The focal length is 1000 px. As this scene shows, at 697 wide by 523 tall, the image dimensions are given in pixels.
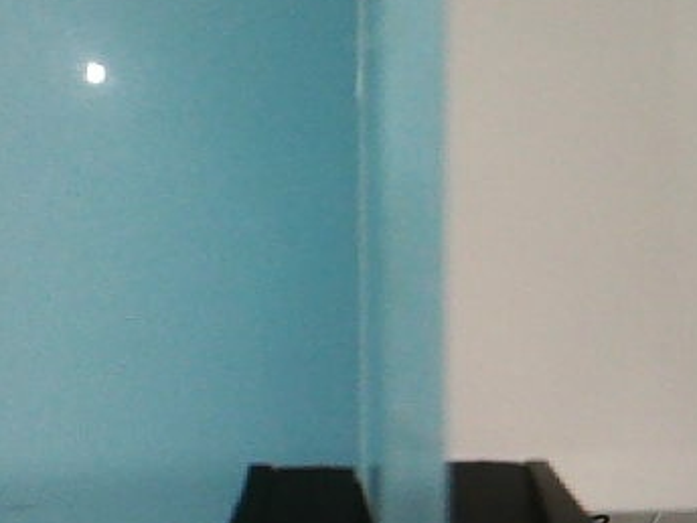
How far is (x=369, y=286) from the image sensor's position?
209 millimetres

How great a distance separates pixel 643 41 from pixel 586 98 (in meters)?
0.021

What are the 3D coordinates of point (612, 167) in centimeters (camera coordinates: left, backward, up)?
(-7.2, -27.0, 2.6)

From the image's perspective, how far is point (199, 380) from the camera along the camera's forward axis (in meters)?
0.208

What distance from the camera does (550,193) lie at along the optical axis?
271 millimetres

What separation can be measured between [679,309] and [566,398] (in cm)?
4.0

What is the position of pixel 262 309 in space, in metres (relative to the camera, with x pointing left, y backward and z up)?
(0.018, -0.209, -0.010)

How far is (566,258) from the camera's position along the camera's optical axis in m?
0.272

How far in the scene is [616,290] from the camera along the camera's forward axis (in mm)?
272

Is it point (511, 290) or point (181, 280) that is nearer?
point (181, 280)

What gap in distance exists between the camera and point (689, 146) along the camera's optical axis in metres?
0.268

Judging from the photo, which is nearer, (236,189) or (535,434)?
(236,189)

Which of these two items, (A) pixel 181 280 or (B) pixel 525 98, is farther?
(B) pixel 525 98

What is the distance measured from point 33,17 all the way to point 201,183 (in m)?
0.046

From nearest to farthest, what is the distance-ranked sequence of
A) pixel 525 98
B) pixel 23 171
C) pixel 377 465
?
1. pixel 377 465
2. pixel 23 171
3. pixel 525 98

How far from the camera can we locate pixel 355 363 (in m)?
0.203

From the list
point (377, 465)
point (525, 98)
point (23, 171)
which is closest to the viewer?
point (377, 465)

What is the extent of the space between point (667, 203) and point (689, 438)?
0.217ft

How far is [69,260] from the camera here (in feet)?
0.667

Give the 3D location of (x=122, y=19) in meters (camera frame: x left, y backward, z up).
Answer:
(0.045, -0.204, 0.049)

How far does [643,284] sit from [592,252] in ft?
0.054

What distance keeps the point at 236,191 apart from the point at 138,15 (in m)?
0.040

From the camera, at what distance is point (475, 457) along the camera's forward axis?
0.919 ft
